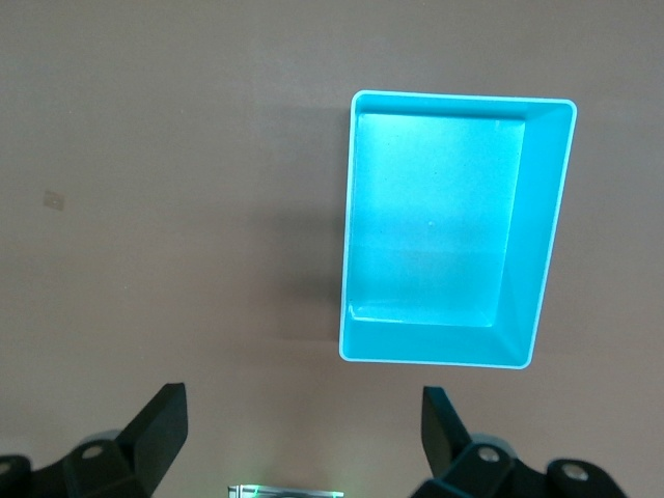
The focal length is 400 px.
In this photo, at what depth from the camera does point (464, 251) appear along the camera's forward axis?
57.1cm

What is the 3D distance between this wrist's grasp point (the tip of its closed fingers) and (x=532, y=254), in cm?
42.4

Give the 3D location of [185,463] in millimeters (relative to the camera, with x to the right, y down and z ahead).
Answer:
(-250, 357, 667)

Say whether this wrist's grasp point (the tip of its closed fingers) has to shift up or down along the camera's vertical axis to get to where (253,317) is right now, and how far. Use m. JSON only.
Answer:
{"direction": "down", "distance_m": 0.041}

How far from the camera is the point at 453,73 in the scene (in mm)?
512

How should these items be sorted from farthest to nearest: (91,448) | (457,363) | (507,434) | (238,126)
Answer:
(507,434) → (238,126) → (457,363) → (91,448)

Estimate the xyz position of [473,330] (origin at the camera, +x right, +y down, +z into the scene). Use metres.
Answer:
(0.202, 0.116, 0.582)

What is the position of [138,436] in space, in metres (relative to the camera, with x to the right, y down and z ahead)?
(-0.056, 0.053, 0.114)

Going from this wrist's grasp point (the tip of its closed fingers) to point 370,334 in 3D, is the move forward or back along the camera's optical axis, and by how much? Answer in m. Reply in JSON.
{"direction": "forward", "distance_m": 0.400}

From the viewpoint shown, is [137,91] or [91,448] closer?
[91,448]

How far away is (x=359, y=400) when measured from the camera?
2.069 feet

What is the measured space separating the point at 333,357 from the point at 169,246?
29.2cm

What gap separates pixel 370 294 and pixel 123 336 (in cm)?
38.3

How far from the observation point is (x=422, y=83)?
516 millimetres

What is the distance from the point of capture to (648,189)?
0.541m

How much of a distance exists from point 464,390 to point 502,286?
0.177 metres

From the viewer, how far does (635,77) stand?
0.508m

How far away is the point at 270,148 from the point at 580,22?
421mm

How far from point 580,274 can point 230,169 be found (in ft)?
1.694

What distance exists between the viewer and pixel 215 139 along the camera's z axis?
538 millimetres

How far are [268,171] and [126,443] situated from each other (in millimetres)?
464

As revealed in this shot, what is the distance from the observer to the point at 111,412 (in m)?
0.646

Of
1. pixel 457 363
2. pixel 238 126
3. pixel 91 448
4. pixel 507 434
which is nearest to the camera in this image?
pixel 91 448

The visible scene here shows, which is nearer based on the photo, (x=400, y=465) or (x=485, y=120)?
(x=485, y=120)

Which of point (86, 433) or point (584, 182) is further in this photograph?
point (86, 433)

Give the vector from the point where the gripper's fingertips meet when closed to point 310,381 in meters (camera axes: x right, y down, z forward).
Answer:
(-0.026, 0.143, 0.460)

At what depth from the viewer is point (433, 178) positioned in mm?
547
